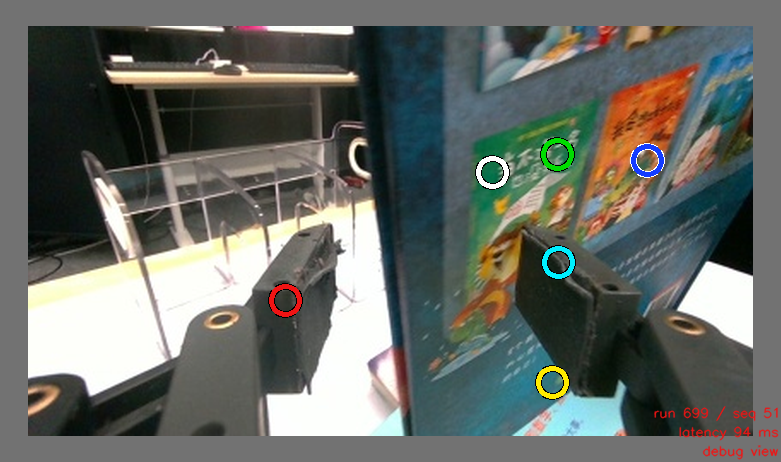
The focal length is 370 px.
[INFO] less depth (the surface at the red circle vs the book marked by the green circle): The surface at the red circle
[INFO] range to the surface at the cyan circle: 3.2 inches
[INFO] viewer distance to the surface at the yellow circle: 7.9 inches
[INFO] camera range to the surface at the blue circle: 5.4 inches
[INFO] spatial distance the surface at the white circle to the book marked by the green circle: 1.0 inches
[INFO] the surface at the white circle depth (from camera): 3.5 inches
